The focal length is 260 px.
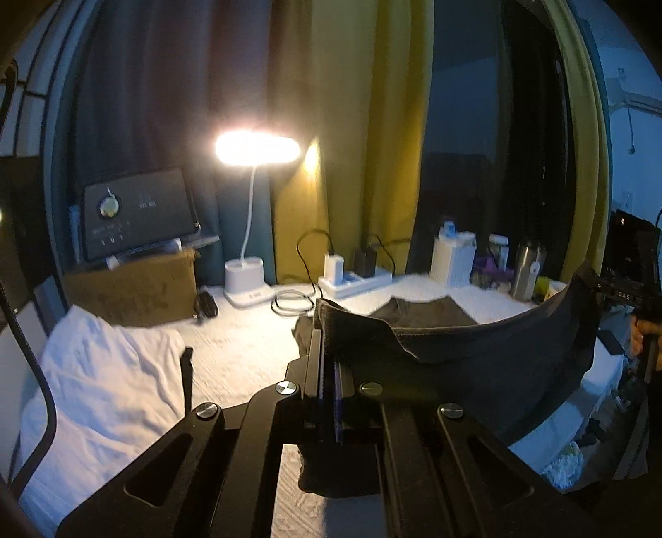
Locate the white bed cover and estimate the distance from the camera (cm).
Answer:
(244,352), 37.6 cm

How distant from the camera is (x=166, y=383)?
0.830 feet

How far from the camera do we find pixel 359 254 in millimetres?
606

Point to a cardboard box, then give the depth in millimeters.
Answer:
(133, 290), 348 millimeters

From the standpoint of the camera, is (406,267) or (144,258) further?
(406,267)

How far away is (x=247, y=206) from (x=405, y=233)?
1.275ft

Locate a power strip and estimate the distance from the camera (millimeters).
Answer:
[356,284], 591 millimeters

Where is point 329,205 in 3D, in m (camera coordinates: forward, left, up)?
(0.554, -0.001, 0.154)

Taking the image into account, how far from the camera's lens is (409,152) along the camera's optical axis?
1.668 ft

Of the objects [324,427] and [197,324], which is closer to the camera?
[324,427]

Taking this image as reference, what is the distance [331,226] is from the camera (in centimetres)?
58.0

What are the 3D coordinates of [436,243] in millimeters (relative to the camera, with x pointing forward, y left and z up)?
(656, -296, 86)

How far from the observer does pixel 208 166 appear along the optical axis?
0.439 m

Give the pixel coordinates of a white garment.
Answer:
[99,393]

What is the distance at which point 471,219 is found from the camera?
0.743 metres

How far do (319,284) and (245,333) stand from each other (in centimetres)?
23.3

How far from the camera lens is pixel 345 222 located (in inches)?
23.42

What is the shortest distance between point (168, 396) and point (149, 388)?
3.2 centimetres

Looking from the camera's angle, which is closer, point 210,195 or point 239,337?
point 239,337

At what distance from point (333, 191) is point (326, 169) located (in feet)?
0.197

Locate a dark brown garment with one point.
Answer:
(476, 364)

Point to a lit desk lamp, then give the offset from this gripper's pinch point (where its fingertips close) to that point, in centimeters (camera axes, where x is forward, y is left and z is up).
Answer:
[248, 273], offset (40.0, 17.2, 3.6)

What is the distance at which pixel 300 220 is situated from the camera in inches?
21.49
